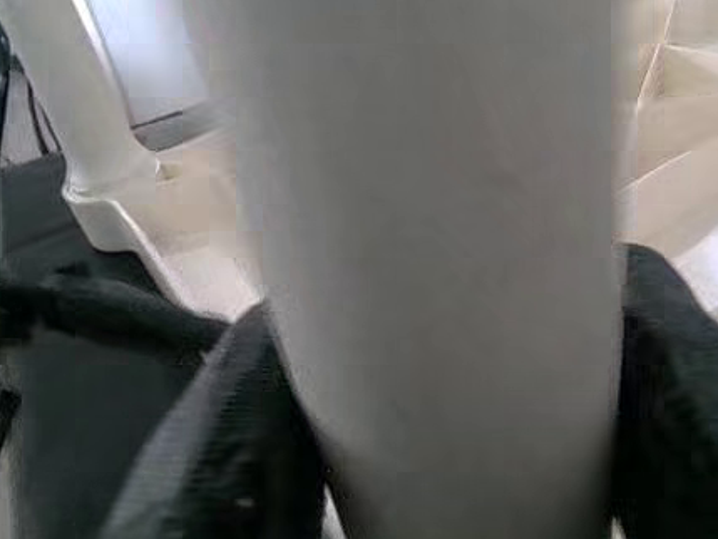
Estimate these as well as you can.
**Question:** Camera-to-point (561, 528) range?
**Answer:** approximately 6.6 cm

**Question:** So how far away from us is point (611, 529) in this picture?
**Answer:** approximately 7.4 cm

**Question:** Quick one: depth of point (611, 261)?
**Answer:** approximately 5.7 cm

